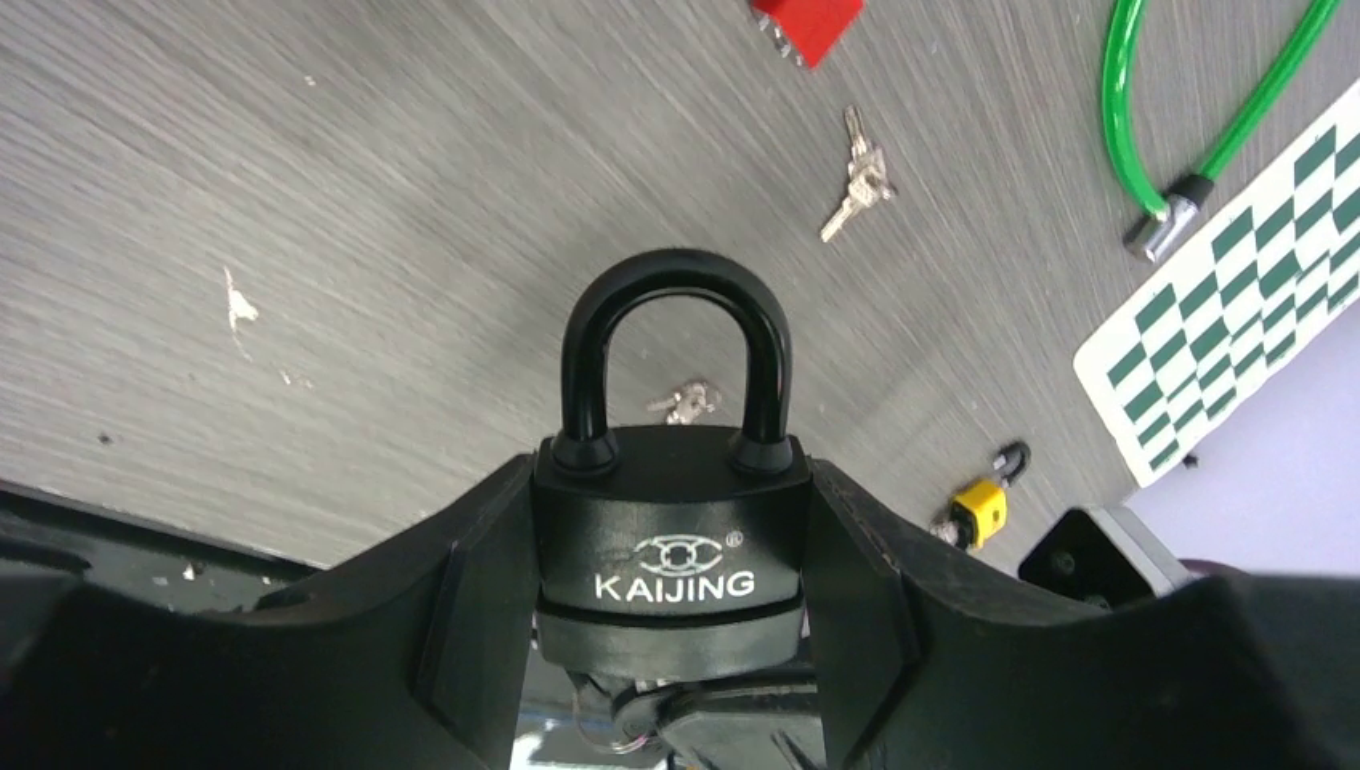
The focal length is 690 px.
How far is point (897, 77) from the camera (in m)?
0.310
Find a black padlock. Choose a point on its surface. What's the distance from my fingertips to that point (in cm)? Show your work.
Where the fingertips would meet: at (665, 472), depth ≈ 14.9 cm
Black padlock: at (667, 501), depth ≈ 12.3 cm
Forward = object depth - fingertip depth = 12.3 - 14.9 = -2.6 cm
Right of the fingertips ≈ 0.1 cm
Down from the fingertips ≈ 0.2 cm
Distance = sqrt(forward^2 + right^2 + down^2) = sqrt((-2.6)^2 + 0.1^2 + 0.2^2) = 2.6 cm
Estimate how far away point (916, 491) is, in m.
0.529
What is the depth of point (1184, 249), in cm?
49.9
